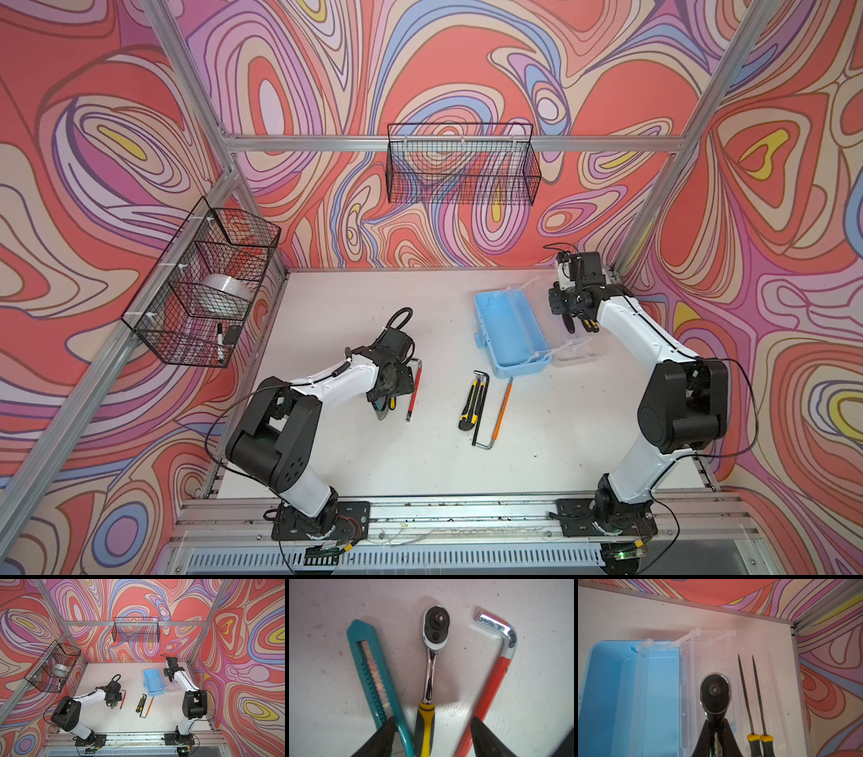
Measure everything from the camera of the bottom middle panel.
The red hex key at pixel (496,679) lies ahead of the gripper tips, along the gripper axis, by 2.6 centimetres.
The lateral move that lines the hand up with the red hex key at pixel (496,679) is 6.8 centimetres to the right.
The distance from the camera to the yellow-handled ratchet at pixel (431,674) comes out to 9.7 centimetres.
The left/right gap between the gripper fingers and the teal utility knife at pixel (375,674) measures 5.7 centimetres to the left.
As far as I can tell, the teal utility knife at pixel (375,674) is 10.1 centimetres from the camera.
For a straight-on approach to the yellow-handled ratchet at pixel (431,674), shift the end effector 0.0 centimetres to the left and 3.8 centimetres up.
